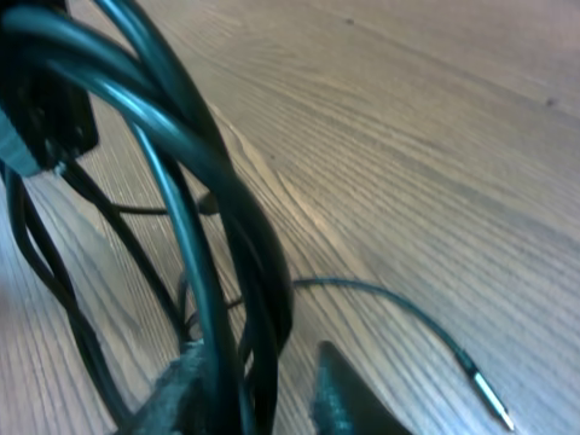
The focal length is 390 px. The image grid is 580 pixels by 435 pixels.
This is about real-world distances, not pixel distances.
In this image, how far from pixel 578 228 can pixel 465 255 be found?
0.074 meters

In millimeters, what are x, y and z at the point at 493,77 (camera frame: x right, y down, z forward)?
(192, -132, 376)

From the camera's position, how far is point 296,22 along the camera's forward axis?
1.731ft

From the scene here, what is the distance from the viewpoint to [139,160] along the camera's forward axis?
41.4 centimetres

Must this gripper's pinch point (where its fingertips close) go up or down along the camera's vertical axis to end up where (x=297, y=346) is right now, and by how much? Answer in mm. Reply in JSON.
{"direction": "down", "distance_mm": 49}

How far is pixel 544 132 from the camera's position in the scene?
0.323 meters

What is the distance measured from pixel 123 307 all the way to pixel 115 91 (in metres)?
0.271

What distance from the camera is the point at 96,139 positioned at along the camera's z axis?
0.094 meters

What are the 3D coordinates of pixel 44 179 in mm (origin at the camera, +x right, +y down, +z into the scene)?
(-280, -43, 431)

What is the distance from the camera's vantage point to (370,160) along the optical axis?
13.52 inches

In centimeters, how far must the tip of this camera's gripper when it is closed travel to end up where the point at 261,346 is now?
0.7

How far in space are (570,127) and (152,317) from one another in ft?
1.184

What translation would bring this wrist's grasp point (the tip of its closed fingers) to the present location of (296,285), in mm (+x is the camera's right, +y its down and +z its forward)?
(9, 15, 188)

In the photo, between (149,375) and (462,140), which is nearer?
(149,375)

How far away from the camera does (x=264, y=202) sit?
339 mm

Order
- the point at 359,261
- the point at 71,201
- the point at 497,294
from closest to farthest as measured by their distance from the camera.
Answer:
the point at 497,294 < the point at 359,261 < the point at 71,201

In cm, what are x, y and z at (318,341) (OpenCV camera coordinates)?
(1.8, 8.0, 25.4)

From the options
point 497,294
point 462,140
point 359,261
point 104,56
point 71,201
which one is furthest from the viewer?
point 71,201

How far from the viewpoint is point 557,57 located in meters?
0.375

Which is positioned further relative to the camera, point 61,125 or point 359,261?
point 359,261

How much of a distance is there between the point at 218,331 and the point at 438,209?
0.839 ft

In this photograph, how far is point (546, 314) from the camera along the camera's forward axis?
9.33 inches

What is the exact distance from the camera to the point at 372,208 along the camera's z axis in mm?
311

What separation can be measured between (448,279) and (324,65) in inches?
11.47

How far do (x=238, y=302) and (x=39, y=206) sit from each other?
0.886 ft

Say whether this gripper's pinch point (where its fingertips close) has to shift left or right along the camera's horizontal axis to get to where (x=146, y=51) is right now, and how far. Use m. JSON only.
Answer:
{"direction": "left", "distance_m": 0.021}
